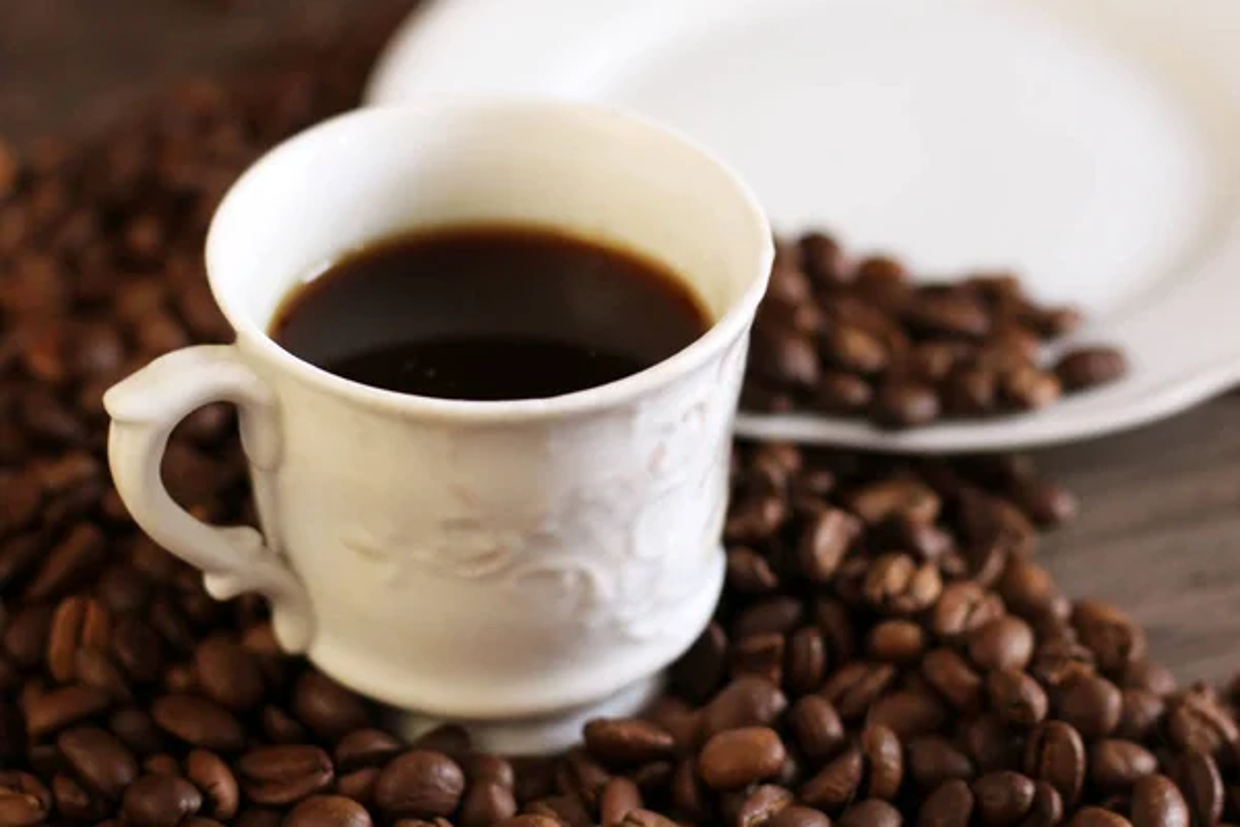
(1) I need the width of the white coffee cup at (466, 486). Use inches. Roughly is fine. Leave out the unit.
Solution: 3
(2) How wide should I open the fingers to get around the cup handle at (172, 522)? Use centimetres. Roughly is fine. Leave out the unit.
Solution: 2
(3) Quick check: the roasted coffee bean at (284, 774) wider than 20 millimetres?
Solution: Nope.
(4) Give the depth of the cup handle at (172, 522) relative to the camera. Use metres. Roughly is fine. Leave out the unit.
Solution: 0.31
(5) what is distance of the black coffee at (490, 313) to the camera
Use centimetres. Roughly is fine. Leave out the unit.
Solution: 33
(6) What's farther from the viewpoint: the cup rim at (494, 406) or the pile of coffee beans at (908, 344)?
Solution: pile of coffee beans
